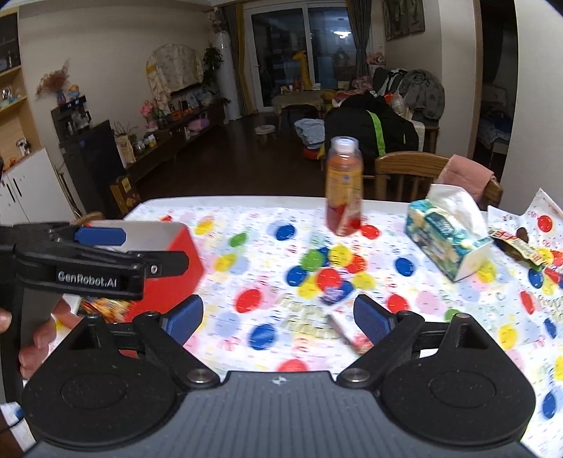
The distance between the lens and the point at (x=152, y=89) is 9.1 ft.
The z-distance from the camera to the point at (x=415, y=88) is 5.1 ft.
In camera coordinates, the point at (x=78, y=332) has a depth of 0.2 ft.
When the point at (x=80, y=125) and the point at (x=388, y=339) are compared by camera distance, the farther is the point at (x=80, y=125).
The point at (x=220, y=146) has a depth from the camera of 10.8 ft.
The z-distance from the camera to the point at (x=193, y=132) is 11.3 ft.
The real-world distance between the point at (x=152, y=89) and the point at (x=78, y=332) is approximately 12.1 ft.
